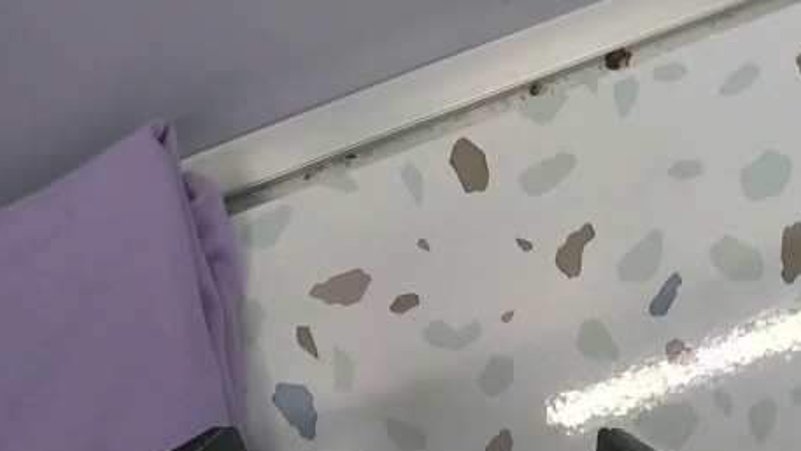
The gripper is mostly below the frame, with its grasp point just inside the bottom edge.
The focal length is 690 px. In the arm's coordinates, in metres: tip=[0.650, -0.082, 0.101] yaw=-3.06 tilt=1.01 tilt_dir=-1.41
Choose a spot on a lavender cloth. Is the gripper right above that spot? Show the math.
Lavender cloth: pixel (63, 344)
Where the gripper would land: (454, 441)
Error right in the image ≈ -0.137 m
Error up in the image ≈ 0.032 m
Image right, in the arm's axes = (cos(yaw), sin(yaw)) = (cos(-3.06), sin(-3.06)) = (-0.997, -0.082)
Image up, in the arm's axes = (-sin(yaw), cos(yaw)) = (0.082, -0.997)
Move = error right × image right + error up × image up = -0.137 × (-0.997, -0.082) + 0.032 × (0.082, -0.997) = (0.139, -0.021) m
Target = tip + move = (0.650, -0.082) + (0.139, -0.021) = (0.789, -0.103) m
Length of the move = √(0.139² + (-0.021)²) = 0.141 m
Lined up (within 0.02 m)? 0.141 ≥ 0.02, so no
